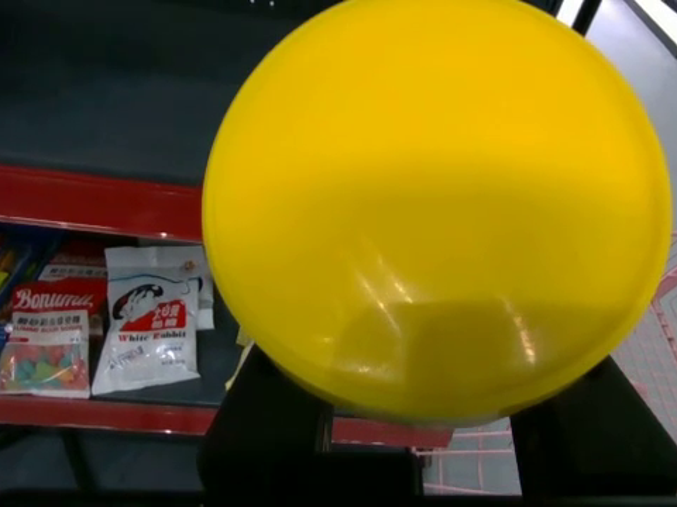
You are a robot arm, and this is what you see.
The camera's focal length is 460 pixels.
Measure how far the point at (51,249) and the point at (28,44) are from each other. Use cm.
about 44.7cm
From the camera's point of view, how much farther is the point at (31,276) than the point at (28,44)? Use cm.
about 30.7cm
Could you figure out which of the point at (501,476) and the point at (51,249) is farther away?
the point at (501,476)
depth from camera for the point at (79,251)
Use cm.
about 78.0cm
